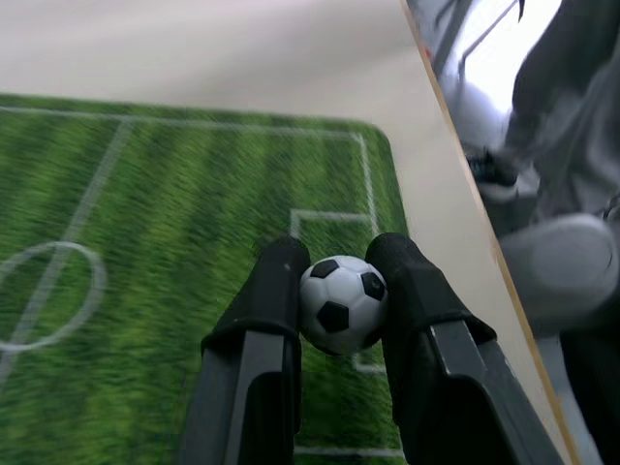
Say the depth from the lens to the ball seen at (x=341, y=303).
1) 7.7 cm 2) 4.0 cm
1
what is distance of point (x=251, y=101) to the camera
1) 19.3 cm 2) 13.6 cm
1
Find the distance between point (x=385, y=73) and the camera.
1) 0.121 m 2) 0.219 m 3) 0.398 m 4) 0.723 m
2
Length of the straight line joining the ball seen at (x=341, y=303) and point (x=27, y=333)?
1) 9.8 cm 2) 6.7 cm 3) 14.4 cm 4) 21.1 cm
1
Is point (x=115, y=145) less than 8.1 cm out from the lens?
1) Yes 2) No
2
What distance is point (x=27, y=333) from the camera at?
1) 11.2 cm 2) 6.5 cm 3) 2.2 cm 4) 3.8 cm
1
